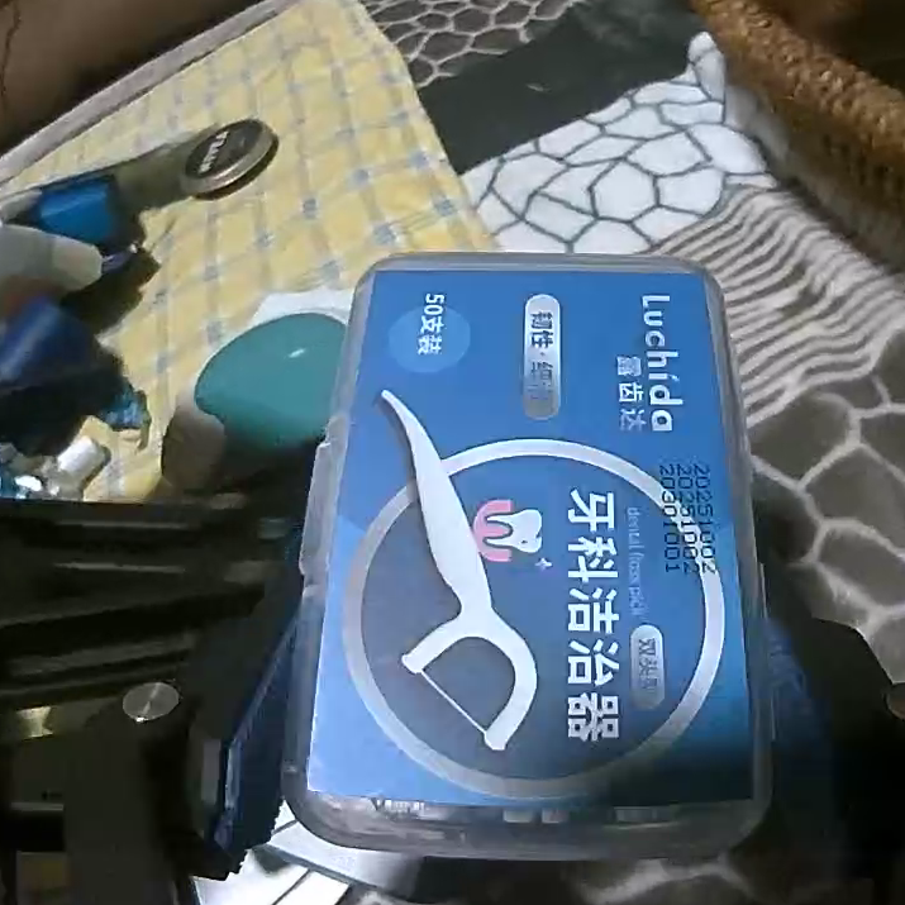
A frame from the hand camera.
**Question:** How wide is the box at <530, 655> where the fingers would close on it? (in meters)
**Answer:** Around 0.061 meters.

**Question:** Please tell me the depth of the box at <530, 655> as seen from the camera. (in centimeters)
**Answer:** Around 9.2 centimeters.

